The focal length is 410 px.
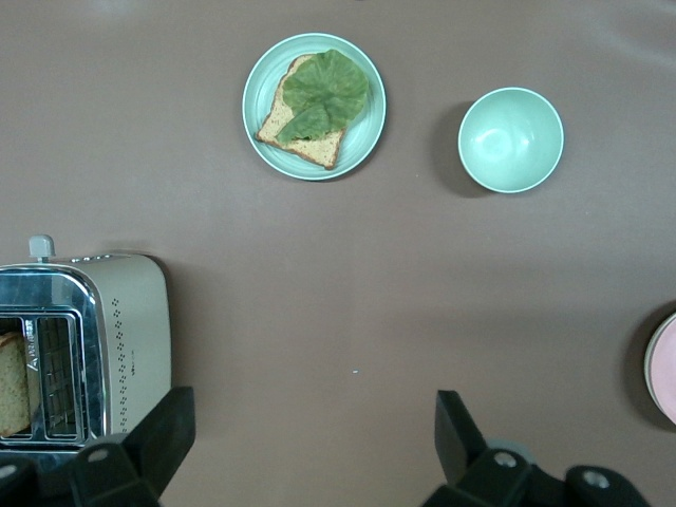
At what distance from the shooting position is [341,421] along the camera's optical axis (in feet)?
2.032

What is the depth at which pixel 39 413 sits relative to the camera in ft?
1.522

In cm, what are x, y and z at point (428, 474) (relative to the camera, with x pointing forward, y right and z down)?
(62.0, 13.3, 33.0)

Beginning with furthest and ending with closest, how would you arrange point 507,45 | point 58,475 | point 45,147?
point 45,147
point 507,45
point 58,475

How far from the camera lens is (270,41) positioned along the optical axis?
1.898 ft

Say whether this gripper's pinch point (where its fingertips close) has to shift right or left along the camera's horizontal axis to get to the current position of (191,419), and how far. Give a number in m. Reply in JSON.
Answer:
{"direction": "left", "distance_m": 0.044}

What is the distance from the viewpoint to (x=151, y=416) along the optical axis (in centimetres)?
12.6

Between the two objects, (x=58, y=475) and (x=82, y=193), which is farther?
(x=82, y=193)

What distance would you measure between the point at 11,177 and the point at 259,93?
0.398 metres

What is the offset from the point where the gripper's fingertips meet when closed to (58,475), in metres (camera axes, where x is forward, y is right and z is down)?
(-0.060, -0.062, -0.006)

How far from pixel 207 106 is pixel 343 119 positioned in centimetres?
20.2

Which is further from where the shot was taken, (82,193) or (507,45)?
(82,193)

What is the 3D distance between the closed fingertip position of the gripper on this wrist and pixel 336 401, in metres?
0.479

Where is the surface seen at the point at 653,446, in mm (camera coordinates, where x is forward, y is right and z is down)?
(601, 461, 278)

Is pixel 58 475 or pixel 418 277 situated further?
pixel 418 277

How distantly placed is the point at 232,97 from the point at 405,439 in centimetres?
56.7

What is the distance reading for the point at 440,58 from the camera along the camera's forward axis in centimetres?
57.1

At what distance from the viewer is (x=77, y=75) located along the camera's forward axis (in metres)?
0.593

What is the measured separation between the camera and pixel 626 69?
0.561 metres

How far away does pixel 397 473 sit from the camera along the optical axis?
2.041 feet

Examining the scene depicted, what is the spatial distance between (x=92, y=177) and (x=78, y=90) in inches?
5.04

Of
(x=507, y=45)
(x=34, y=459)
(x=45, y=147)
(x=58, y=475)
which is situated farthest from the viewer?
(x=45, y=147)

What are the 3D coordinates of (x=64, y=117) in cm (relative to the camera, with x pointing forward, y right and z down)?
(59.9, -40.8, -20.7)

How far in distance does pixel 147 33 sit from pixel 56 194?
0.274m

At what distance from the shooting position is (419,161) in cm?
58.4

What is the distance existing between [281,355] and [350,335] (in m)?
0.108

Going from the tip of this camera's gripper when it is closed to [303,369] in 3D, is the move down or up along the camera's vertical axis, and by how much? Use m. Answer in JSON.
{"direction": "down", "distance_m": 0.105}
